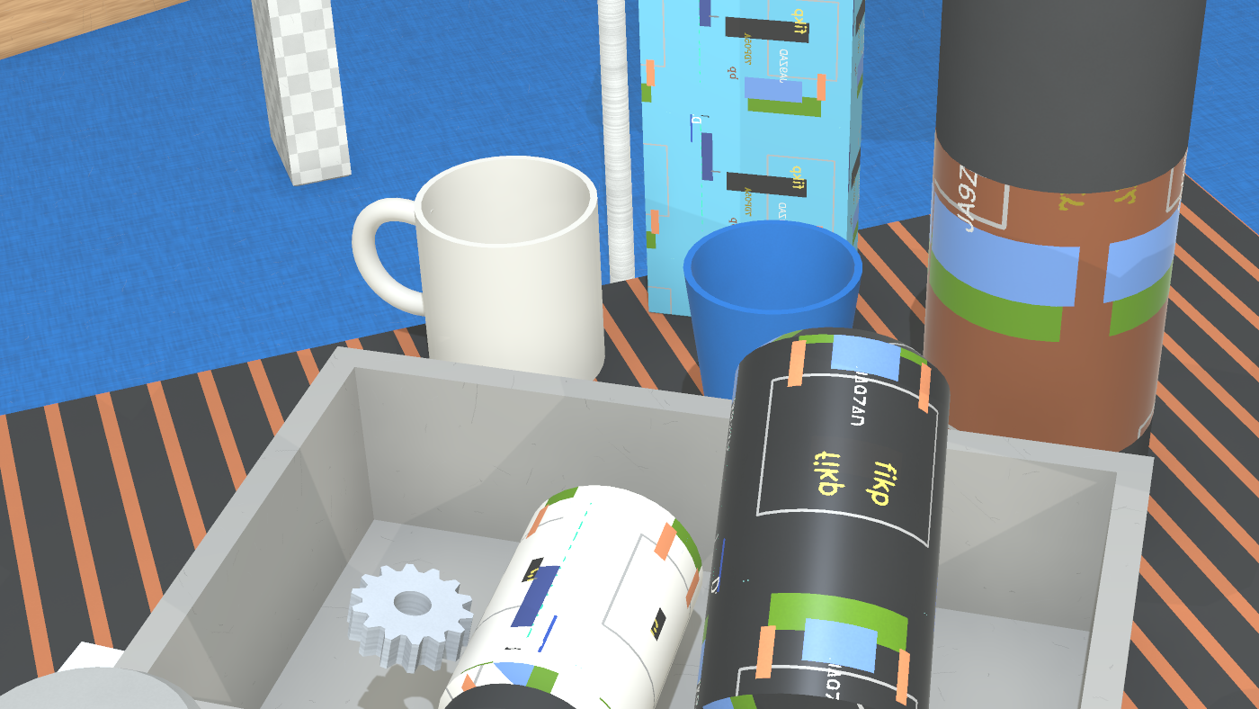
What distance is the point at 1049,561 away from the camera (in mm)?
749

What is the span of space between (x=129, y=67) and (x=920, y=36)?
1092 millimetres

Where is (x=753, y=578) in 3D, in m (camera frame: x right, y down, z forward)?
(0.036, 0.065, 0.617)

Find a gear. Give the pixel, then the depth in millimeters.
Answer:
(409, 618), 683 millimeters

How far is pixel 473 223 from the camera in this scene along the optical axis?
922 mm

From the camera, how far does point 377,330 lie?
237.1 centimetres

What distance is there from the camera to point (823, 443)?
2.067ft

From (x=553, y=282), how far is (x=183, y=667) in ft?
0.829

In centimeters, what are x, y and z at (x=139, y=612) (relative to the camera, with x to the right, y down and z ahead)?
(-18.2, 9.6, 79.4)

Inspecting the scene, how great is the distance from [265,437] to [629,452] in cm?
18.6

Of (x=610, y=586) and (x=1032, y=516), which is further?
(x=1032, y=516)

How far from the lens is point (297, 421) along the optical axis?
76.0 cm

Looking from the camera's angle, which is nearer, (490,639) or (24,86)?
(490,639)

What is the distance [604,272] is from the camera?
245.7cm

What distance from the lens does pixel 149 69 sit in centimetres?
293.1

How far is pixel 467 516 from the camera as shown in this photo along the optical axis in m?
0.814

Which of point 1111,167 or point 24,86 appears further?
point 24,86

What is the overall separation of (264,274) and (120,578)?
1.691m
